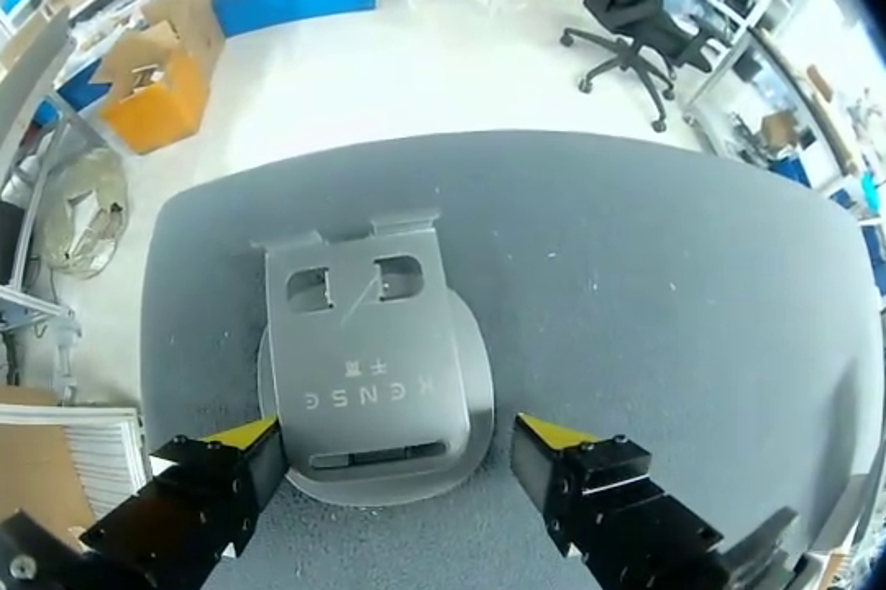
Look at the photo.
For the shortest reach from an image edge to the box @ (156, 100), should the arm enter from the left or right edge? Left.
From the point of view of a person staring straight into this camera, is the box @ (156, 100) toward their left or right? Right.
